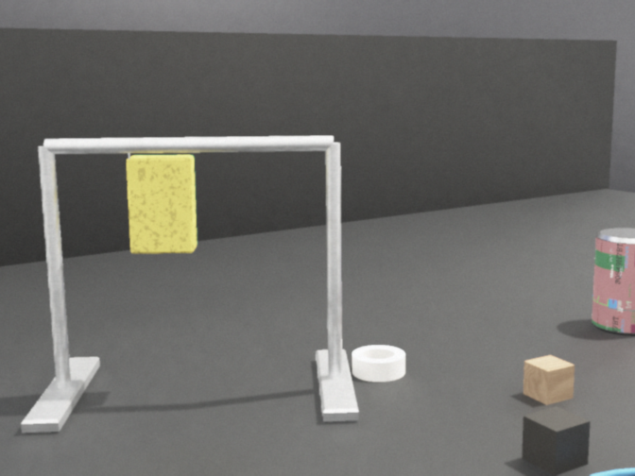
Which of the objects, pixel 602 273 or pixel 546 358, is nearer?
pixel 546 358

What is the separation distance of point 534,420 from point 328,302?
22.6 cm

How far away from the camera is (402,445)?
2.241ft

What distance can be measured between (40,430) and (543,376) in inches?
16.99

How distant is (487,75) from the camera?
5.938 feet

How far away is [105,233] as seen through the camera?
4.641 ft

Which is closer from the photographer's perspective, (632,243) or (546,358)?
(546,358)

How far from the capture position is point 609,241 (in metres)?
0.937

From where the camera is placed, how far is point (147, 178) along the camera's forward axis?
29.90 inches

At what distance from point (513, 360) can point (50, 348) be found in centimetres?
49.2

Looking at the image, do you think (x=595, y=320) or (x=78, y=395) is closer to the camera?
(x=78, y=395)

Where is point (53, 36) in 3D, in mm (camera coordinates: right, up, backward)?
(-399, 305, -1322)

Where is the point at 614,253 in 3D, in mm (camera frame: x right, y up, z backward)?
(326, -17, -934)

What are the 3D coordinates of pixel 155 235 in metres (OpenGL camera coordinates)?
(-0.143, 0.002, -0.770)

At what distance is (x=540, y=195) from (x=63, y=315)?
140.0 cm

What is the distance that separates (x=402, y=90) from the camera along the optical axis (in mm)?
1695

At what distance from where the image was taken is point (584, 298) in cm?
110.0

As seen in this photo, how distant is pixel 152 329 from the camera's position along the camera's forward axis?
1.003 m

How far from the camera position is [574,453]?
633mm

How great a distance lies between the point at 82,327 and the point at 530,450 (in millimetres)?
573

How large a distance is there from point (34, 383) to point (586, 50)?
1547mm
